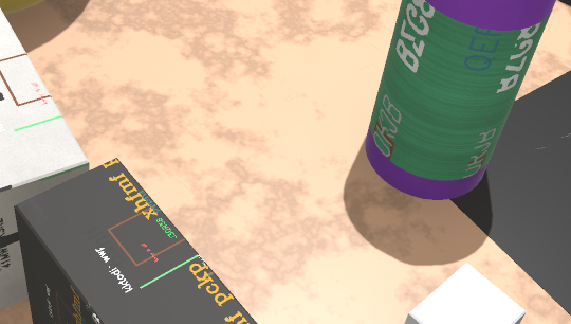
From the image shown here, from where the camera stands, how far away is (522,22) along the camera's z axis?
0.368 metres

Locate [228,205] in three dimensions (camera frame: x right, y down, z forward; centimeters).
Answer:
(-2.7, 2.1, 43.4)

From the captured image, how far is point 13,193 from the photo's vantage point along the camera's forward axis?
33.6 cm

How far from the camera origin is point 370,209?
0.442 metres

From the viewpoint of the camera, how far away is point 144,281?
29.6cm

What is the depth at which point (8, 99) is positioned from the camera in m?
0.362

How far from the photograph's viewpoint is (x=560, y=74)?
0.525m

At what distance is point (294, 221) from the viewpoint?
17.00 inches

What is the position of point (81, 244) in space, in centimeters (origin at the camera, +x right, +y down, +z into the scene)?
(-6.7, 2.7, 30.3)

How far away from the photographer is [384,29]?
1.752 ft

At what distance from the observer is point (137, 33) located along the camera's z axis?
50.7 centimetres

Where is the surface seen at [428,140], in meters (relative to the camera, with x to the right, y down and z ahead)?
(0.066, -0.010, 0.420)
